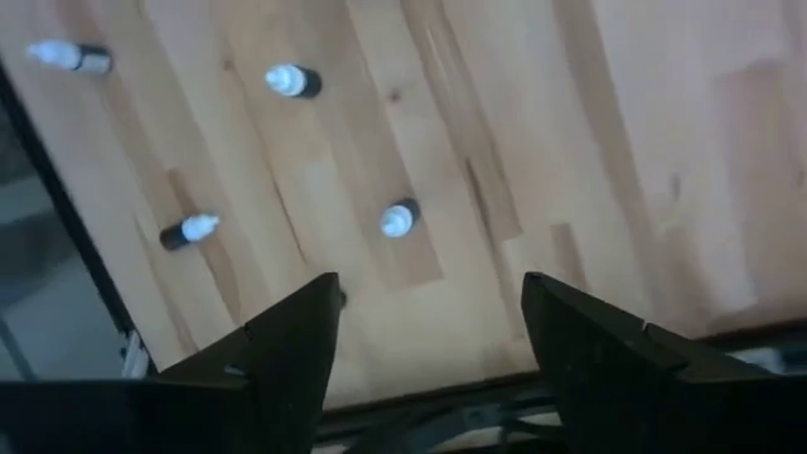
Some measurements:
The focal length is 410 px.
### If the white cap at column 396, row 218 and the small bottle at column 66, row 56 traded places, would the small bottle at column 66, row 56 end up to the left or right of the white cap at column 396, row 218?
right

### Would pushing the small bottle at column 66, row 56 to the left, as seen from the camera, move it toward the white cap at column 396, row 218?
no

